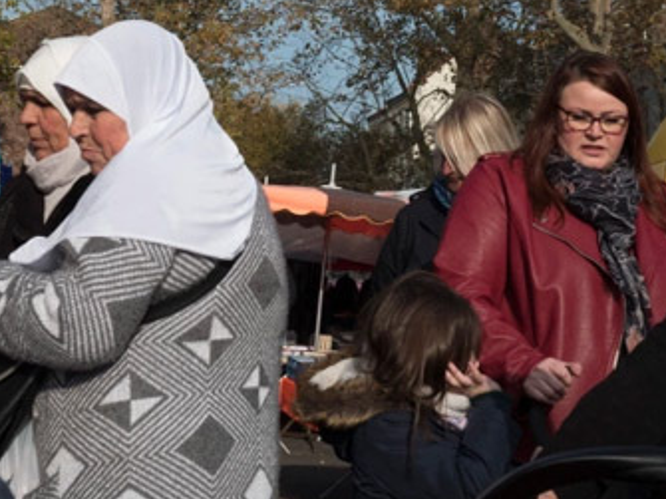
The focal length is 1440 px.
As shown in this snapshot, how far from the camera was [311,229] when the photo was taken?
2053 cm

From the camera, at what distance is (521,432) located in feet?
14.3

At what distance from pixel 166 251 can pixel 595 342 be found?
1.52 metres

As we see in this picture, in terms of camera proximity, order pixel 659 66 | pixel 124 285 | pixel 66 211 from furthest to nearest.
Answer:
1. pixel 659 66
2. pixel 66 211
3. pixel 124 285

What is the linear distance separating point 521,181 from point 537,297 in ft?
1.15

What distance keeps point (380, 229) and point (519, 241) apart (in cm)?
1314

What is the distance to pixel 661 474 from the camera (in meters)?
1.72

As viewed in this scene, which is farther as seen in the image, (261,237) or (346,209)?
(346,209)

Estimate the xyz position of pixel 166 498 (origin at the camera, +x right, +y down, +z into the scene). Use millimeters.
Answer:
(-338, 503, 2925)

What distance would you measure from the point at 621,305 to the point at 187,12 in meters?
30.4

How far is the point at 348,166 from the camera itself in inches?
1554

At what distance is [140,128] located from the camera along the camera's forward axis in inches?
123

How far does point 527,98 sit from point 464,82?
5.22ft

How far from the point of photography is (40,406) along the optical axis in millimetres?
2994

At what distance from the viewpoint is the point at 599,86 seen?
4122 millimetres

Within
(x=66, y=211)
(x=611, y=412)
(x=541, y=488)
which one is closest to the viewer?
(x=541, y=488)

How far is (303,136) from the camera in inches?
1715

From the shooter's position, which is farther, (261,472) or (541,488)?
(261,472)

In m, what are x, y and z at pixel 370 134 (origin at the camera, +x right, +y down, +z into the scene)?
(0.99, -3.03, 37.90)

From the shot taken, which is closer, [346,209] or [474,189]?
[474,189]

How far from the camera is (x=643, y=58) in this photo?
2704 centimetres

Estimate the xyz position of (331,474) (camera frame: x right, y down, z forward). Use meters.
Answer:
(-0.02, 1.76, 11.33)

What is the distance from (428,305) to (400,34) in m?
27.6
